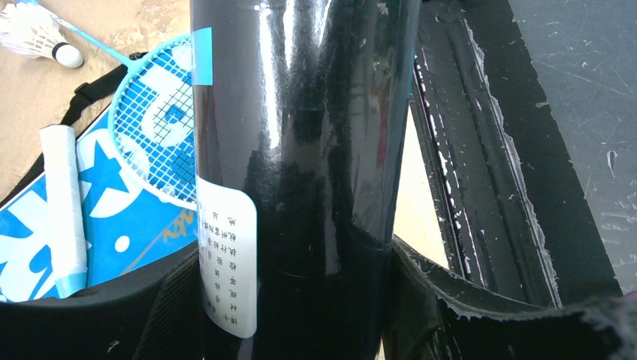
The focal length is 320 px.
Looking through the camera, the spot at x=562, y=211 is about 273 millimeters away.
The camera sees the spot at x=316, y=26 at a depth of 69 millimeters.
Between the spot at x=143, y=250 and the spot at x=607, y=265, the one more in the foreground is the spot at x=607, y=265.
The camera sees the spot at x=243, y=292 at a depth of 87 millimeters.
